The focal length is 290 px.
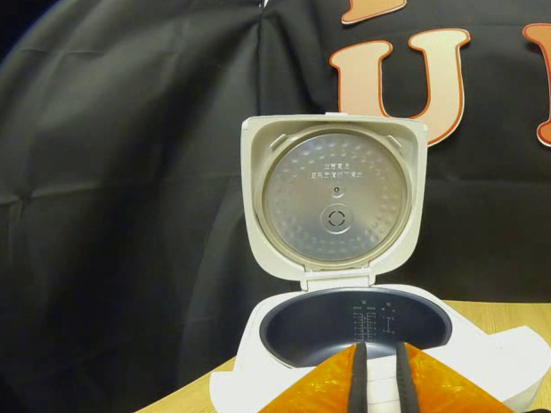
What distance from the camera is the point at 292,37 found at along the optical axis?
77.4 cm

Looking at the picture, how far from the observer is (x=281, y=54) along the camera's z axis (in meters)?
0.833

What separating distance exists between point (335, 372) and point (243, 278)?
0.674 metres

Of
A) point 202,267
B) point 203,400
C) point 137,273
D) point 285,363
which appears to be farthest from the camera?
point 202,267

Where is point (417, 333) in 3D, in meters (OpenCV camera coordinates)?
(0.162, 0.177, 0.281)

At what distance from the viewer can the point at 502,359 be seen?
0.100m

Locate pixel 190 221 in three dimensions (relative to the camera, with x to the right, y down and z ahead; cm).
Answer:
(-21.6, 3.7, 69.9)

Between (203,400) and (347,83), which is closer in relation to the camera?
(203,400)

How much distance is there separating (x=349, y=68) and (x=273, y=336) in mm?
659

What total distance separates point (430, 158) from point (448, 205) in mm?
114

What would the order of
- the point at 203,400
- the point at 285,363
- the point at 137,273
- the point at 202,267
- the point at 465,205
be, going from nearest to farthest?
the point at 285,363, the point at 203,400, the point at 465,205, the point at 137,273, the point at 202,267

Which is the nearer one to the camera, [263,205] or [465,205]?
[263,205]

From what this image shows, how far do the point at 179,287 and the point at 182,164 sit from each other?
0.336 m

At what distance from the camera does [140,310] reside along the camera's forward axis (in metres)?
0.589

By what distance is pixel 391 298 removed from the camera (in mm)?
330

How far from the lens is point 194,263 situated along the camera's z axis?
69.5 cm

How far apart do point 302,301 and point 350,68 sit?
60.1 centimetres

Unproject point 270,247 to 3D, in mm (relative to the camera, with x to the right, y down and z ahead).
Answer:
(-8, 62, 380)

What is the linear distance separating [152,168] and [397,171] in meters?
0.547

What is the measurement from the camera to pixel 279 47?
83.6 centimetres

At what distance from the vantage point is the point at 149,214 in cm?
63.2

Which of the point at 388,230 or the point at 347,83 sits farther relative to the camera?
the point at 347,83

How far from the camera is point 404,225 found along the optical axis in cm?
36.4
